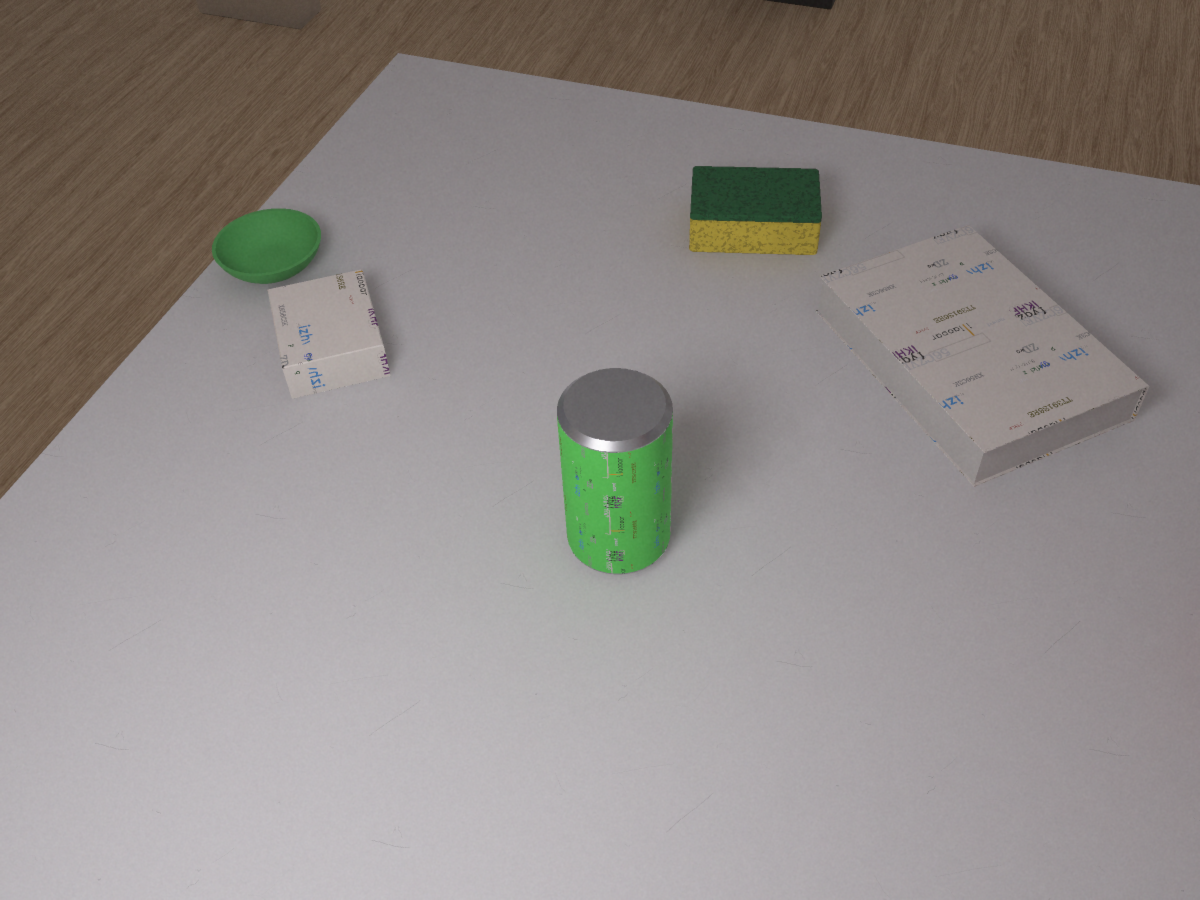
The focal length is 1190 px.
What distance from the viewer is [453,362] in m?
0.875

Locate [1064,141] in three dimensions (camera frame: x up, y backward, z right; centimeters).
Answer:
(55.6, -213.8, 83.7)

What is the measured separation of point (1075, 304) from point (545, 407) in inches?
16.12

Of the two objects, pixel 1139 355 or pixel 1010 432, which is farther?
pixel 1139 355

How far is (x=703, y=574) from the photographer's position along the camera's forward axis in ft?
2.427

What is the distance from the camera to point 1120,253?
93.5 cm

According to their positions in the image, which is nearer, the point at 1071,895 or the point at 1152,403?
the point at 1071,895

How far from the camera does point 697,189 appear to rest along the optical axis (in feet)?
3.101

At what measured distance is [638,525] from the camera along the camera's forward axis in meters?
0.704

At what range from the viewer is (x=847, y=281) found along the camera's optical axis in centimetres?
87.0

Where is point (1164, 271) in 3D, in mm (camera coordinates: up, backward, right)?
(138, -919, 437)

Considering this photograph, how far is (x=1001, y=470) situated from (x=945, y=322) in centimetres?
11.8

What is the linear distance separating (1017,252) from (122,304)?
147.4cm

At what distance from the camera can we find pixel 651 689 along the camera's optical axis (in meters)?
0.686

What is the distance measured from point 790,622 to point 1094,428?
26.4cm

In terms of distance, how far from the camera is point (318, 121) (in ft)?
7.409

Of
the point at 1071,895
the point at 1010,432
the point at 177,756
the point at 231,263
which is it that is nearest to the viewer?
the point at 1071,895
